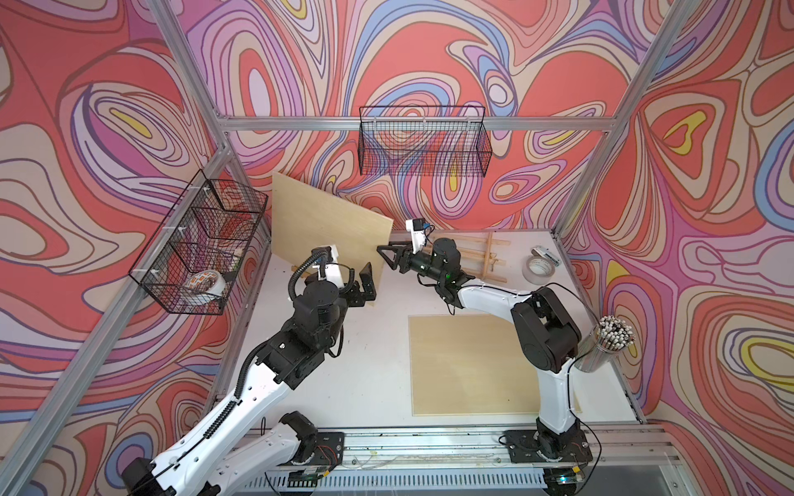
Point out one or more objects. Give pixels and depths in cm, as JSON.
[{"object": "patterned tape roll in basket", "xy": [213, 282], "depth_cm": 72.7}, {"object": "small silver metal object", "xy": [540, 251], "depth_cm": 112.8}]
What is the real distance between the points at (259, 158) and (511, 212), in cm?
94.6
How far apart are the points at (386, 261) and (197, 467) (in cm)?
55.2
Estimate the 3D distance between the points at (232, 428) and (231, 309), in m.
0.681
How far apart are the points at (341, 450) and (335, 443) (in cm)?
2.3
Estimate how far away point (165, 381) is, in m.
0.722
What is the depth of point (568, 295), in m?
0.560
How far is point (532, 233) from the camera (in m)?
1.255
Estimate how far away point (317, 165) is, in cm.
104.1
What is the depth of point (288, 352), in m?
0.488
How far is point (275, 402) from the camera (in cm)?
46.8
